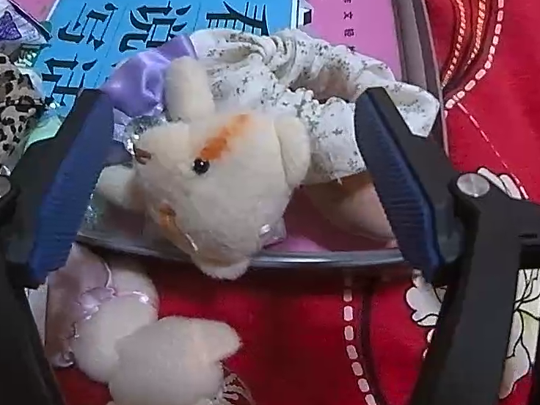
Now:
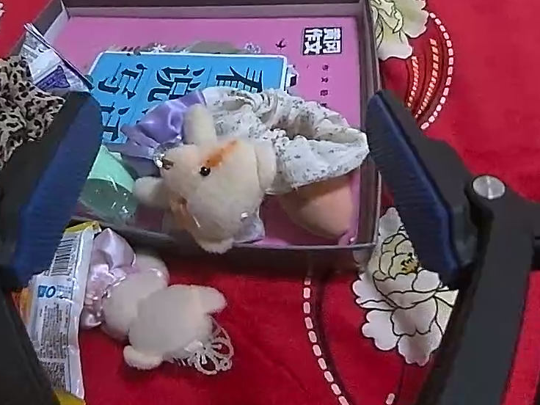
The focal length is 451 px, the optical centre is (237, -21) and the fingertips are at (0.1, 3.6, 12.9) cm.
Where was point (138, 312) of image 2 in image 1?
[120, 357]
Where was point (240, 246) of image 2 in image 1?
[257, 265]
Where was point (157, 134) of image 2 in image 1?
[127, 104]
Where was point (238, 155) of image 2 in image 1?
[251, 137]
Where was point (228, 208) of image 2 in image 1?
[239, 219]
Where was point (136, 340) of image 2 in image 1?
[121, 396]
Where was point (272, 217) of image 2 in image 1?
[295, 212]
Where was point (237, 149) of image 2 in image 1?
[248, 128]
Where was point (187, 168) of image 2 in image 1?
[173, 162]
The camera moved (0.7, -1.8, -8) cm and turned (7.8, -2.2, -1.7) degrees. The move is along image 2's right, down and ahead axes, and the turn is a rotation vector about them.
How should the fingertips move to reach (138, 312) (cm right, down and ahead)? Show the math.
Match in image 1: (120, 357)
Lens distortion: too large to triangulate
Depth ≈ 17.8 cm
Right of the camera ≈ -5.0 cm
Down from the camera ≈ 16.8 cm
From the fingertips = (right, down, depth) - fingertips = (-5.0, 16.8, 17.8) - (0.1, 3.6, 12.9) = (-5.1, 13.2, 4.9) cm
If I closed now, would that point be between the fingertips? no
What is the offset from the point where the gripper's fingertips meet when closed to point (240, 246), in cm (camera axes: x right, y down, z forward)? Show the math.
Match in image 1: (257, 265)
Lens distortion: noticeable, but triangulation still works here
Without the rotation = (257, 265) rotated by (-7.8, 2.2, 1.7) degrees = (267, 361)
Parallax in y = 361 - 246 = 115 px
Pixels from centre = 361 - (-21) = 382 px
Depth = (focal length × move down - pixels from centre × move ahead) / parallax = (451 × (-1.8) - 382 × (-8)) / 115 = (-811.8 - (-3056)) / 115 = 2244.2 / 115 = 19.5 cm
Right of the camera ≈ 0.2 cm
Down from the camera ≈ 13.1 cm
From the fingertips = (right, down, depth) - fingertips = (0.2, 13.1, 19.5) - (0.1, 3.6, 12.9) = (0.1, 9.5, 6.6) cm
If I closed now, would that point be between the fingertips? no
